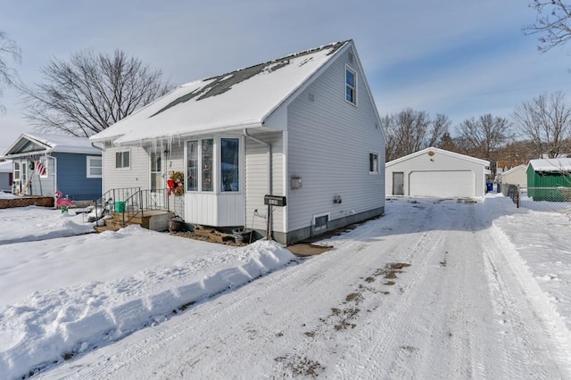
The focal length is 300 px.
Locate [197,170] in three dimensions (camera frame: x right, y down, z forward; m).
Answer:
(-2.25, -0.49, 7.68)

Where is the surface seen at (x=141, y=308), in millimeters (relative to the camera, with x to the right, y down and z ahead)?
(-1652, 1356, 3438)

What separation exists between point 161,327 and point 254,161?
4.70m

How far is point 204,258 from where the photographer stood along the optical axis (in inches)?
210

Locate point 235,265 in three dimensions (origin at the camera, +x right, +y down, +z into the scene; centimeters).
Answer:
(-81, 124, 492)

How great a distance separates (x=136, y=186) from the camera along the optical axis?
33.5 ft

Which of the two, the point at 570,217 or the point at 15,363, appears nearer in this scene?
the point at 15,363

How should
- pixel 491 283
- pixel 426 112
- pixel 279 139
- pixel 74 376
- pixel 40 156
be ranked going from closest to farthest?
pixel 74 376 → pixel 491 283 → pixel 279 139 → pixel 40 156 → pixel 426 112

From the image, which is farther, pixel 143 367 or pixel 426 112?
pixel 426 112

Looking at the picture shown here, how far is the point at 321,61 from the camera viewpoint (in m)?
8.62

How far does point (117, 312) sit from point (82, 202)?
14.4 meters

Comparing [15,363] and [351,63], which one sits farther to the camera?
[351,63]

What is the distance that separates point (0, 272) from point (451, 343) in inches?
246

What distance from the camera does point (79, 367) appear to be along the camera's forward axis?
2527 mm

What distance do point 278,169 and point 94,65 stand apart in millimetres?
26177

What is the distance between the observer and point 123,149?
1076 centimetres

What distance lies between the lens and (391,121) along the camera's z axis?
47562 mm

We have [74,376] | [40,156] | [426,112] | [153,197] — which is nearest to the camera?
[74,376]

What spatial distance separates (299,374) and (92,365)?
1760 mm

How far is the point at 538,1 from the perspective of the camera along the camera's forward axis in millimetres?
7379

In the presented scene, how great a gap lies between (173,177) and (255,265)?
4530 millimetres

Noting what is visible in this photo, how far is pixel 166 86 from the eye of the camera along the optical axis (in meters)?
29.1

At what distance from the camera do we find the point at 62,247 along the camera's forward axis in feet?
20.7
